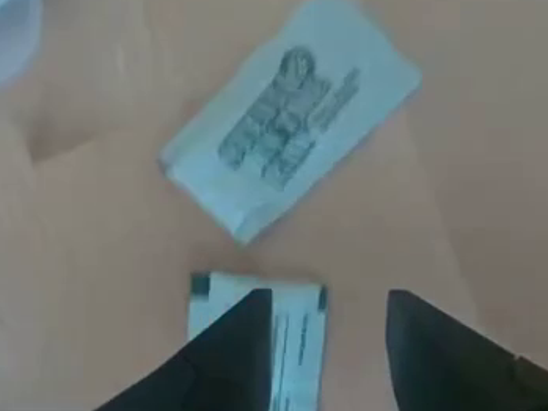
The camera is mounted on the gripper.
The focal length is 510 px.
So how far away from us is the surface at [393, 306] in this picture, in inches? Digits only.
4.1
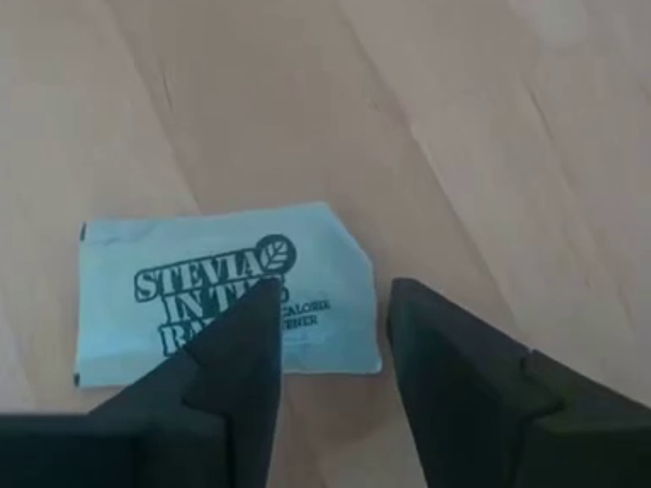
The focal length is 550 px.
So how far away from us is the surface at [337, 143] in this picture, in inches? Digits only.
4.4
